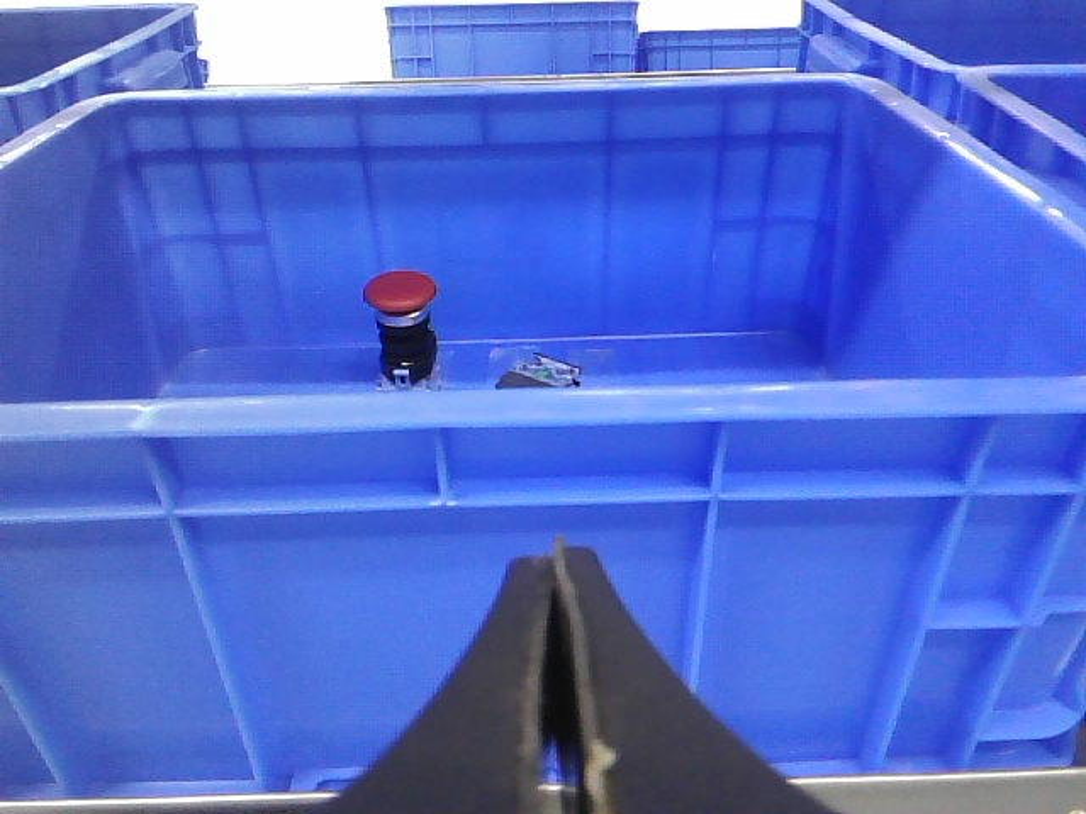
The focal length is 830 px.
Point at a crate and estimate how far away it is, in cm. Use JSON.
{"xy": [521, 38], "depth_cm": 148.5}
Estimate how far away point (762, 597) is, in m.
0.236
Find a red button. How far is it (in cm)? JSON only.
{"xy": [394, 292], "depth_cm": 44.4}
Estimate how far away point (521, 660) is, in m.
0.085
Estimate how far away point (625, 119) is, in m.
0.465
